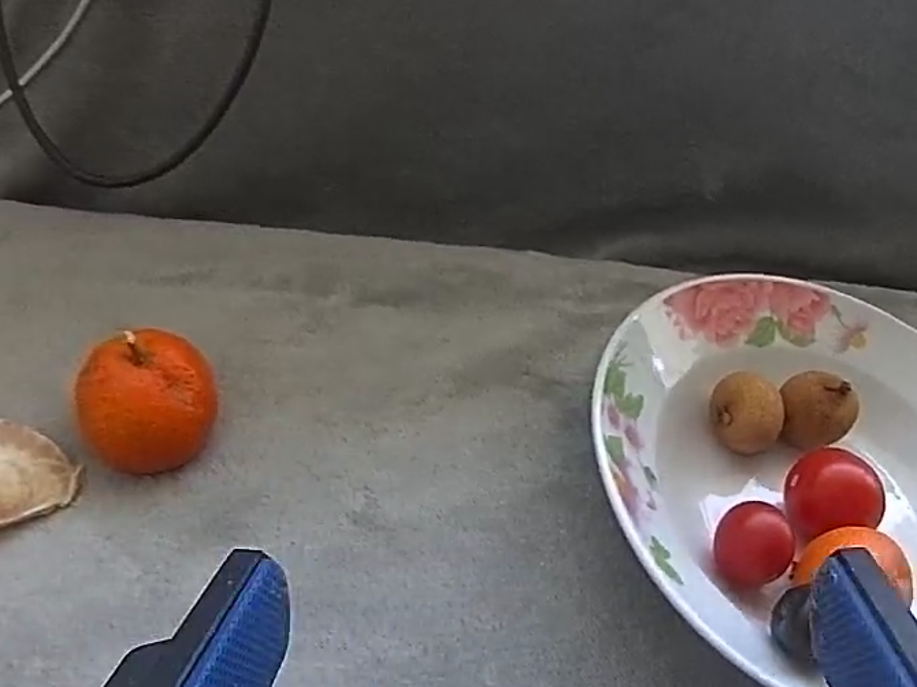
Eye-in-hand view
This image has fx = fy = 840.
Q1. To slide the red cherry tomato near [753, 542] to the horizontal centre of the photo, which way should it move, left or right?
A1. left

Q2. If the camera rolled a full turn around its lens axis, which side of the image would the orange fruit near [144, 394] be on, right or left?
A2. left

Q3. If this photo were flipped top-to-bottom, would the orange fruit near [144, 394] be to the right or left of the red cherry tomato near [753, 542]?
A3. left

